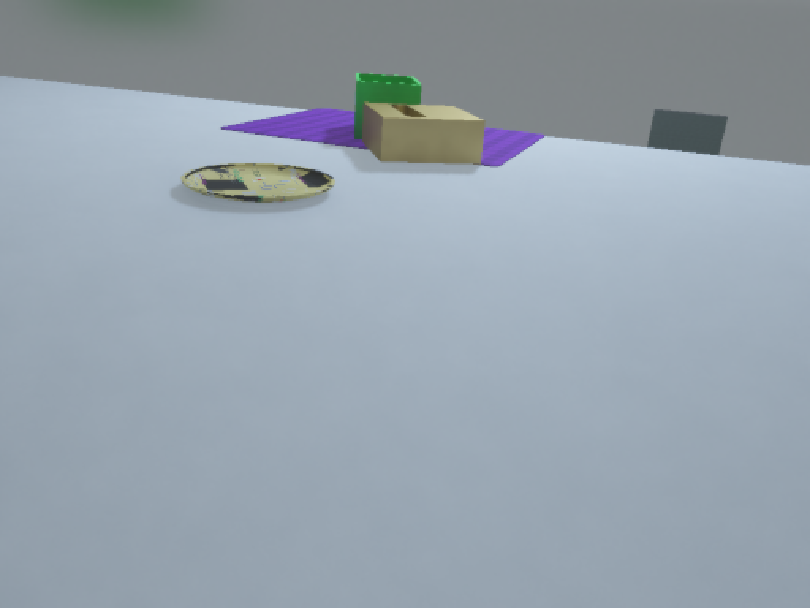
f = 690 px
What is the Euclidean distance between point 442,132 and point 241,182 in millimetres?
242 millimetres
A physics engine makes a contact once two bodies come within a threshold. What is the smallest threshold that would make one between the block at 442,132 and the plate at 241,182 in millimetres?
115 millimetres
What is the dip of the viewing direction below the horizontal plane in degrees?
22 deg
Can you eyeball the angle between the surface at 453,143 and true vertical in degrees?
0 deg
